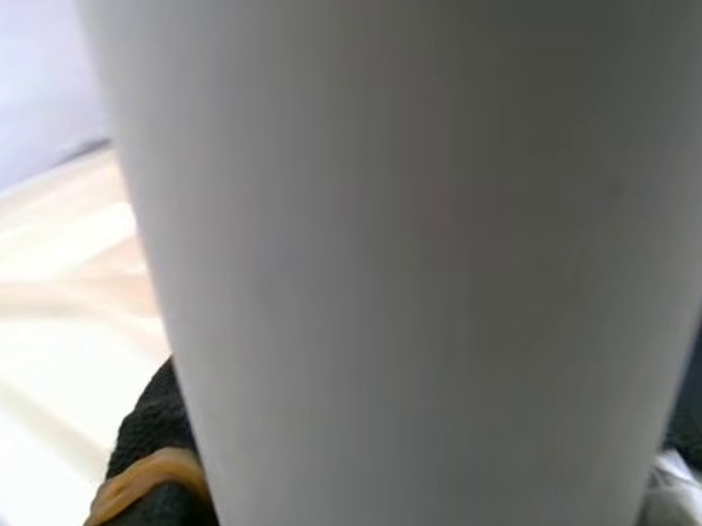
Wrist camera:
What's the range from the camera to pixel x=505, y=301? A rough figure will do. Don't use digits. Two inches.
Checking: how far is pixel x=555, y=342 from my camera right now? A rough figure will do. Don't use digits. Two inches.
